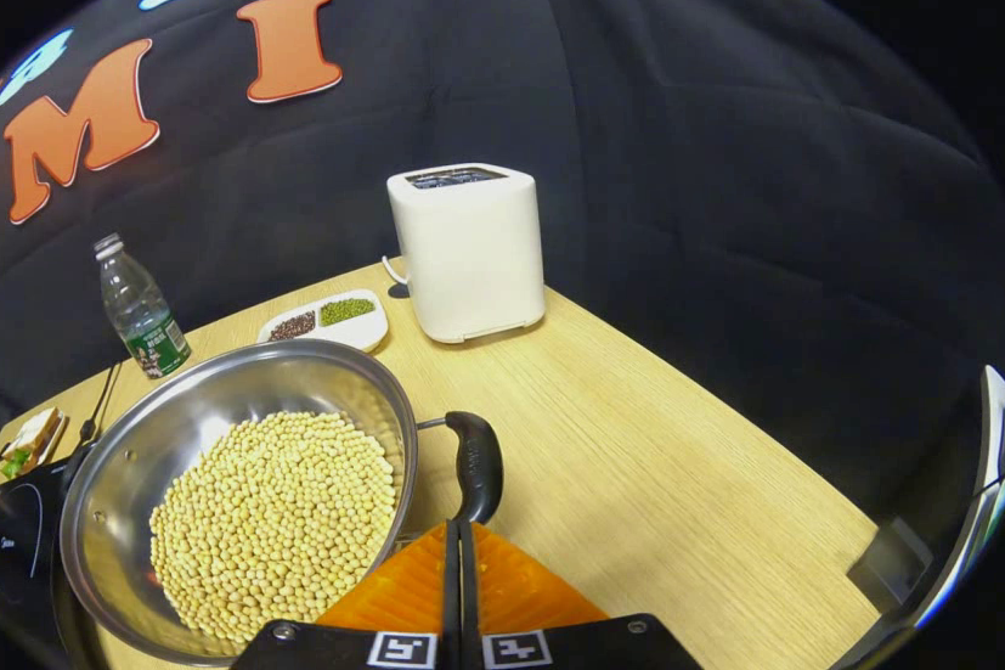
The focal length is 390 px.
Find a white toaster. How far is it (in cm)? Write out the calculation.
Pixel: (468, 252)
Edges: (403, 261), (541, 243)
Span in the image = sqrt((541 - 403)^2 + (261 - 243)^2) = 139 px
True span ≈ 11.7 cm
Distance = focal length * true span / span in the image = 390 * 11.7 / 139 = 32.8 cm
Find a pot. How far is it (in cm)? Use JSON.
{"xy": [161, 446], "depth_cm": 23.2}
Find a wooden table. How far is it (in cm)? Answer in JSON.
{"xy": [647, 459], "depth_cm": 21.3}
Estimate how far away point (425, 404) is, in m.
0.305
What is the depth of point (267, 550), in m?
0.179
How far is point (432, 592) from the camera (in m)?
0.092
